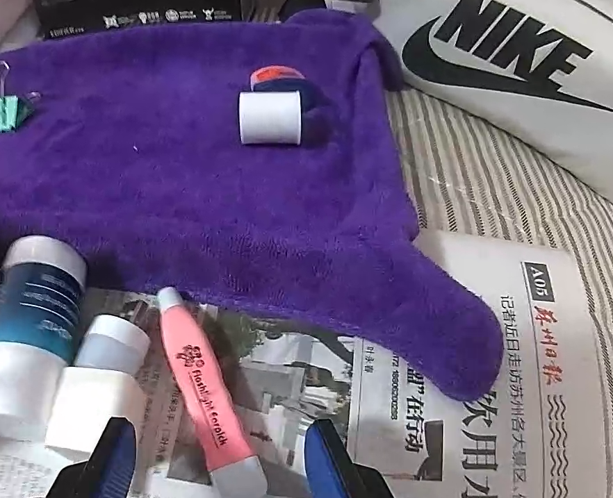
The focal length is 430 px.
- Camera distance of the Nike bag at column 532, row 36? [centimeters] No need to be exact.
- Approximately 20 cm.
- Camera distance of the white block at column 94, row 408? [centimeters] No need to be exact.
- Approximately 11 cm.
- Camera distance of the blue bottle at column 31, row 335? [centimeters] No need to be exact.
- Approximately 12 cm.
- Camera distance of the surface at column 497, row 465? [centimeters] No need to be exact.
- Approximately 13 cm.
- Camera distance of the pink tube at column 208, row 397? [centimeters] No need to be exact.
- Approximately 13 cm.
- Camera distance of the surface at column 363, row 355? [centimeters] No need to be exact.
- Approximately 16 cm.
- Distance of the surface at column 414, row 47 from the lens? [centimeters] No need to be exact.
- Approximately 26 cm.
